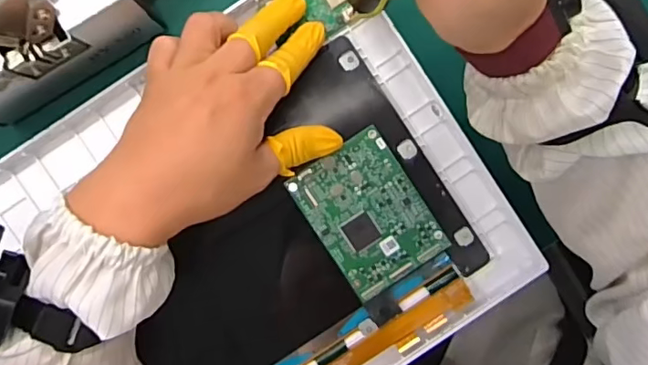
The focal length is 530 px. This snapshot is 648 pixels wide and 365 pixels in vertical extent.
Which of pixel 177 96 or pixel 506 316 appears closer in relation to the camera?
pixel 177 96

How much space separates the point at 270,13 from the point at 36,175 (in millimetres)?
190

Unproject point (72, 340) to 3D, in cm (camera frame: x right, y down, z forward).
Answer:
(-13.0, 8.2, 27.1)

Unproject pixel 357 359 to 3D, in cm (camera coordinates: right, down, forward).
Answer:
(2.2, 11.8, 34.9)

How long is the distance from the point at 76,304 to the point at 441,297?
8.72 inches

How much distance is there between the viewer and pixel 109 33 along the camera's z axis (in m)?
0.312

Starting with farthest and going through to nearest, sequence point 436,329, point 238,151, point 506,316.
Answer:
point 506,316
point 436,329
point 238,151

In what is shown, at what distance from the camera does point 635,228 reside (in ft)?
0.916

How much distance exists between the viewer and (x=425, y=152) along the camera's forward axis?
35.6 cm

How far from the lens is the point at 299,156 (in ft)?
1.037

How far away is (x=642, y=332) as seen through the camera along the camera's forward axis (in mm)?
267

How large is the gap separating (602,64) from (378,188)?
156mm

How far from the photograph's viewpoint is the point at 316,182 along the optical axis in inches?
13.59

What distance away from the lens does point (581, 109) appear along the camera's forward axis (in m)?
0.228

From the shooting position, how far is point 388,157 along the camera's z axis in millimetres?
346

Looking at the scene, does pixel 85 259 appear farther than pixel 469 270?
No

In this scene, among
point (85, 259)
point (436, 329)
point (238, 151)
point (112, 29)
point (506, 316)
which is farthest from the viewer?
point (506, 316)

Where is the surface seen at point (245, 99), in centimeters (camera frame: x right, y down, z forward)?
(-4.3, -4.6, 29.0)

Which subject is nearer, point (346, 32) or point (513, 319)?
point (346, 32)

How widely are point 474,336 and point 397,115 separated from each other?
297mm

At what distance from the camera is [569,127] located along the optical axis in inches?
9.13

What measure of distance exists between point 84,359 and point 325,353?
0.152 meters
